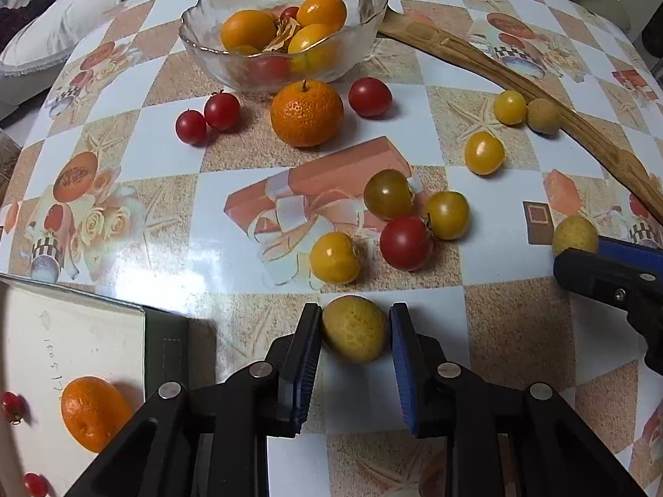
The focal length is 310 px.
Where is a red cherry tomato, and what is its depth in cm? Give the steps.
Position in the image: (406, 242)
Opposite edges: (396, 219), (416, 269)
Apparent size = √((416 - 396)² + (269 - 219)²) = 54 px
Actual size ≈ 2.3 cm
Depth = focal length · actual size / apparent size = 310 · 2.3 / 54 = 13.2 cm
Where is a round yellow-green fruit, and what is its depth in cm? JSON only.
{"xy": [354, 323], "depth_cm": 10.9}
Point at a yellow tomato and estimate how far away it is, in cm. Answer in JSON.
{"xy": [483, 149], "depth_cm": 14.2}
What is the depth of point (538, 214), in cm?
15.0
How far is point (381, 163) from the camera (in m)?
0.15
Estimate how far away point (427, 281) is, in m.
0.14
